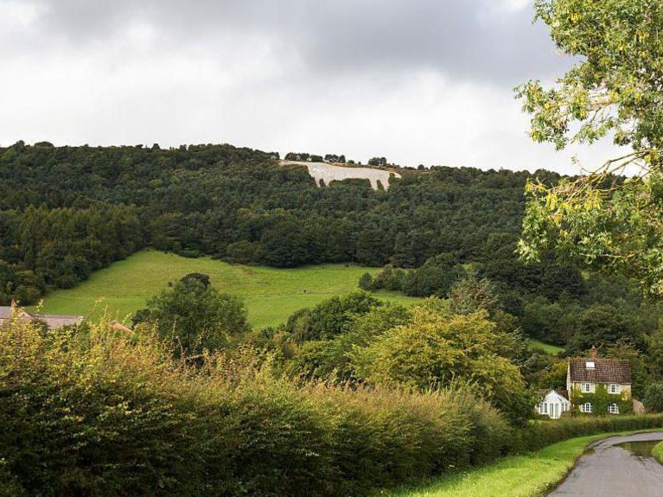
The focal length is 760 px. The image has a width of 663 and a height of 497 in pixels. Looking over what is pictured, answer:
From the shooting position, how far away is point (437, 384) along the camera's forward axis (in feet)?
115

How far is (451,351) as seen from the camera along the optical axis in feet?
118

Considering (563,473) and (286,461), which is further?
(563,473)

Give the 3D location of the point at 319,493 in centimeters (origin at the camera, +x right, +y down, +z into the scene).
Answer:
(-27, 563, 1741)

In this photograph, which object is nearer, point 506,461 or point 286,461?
point 286,461

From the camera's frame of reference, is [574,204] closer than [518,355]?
Yes

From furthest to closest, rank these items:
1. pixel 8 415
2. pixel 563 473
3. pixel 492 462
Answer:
pixel 492 462 → pixel 563 473 → pixel 8 415

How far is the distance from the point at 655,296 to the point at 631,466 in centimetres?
1980

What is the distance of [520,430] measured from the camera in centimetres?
3977

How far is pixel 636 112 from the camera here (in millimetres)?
14312

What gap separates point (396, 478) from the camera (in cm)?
2218

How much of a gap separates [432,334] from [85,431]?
27.6 meters

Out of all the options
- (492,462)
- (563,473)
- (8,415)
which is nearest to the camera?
(8,415)

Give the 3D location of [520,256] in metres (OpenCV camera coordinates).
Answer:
(3.65, 0.15, 14.47)

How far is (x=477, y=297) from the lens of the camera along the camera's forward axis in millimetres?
69104

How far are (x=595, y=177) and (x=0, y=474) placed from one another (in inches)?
450

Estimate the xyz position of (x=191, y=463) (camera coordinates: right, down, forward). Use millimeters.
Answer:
(-2311, 3562, 12677)

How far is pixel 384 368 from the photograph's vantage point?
36.0 meters

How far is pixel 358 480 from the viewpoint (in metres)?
19.5

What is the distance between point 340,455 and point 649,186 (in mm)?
9466

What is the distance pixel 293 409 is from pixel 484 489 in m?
7.74

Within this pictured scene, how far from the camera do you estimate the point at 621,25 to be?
1431 centimetres

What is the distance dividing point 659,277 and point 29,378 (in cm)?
1102
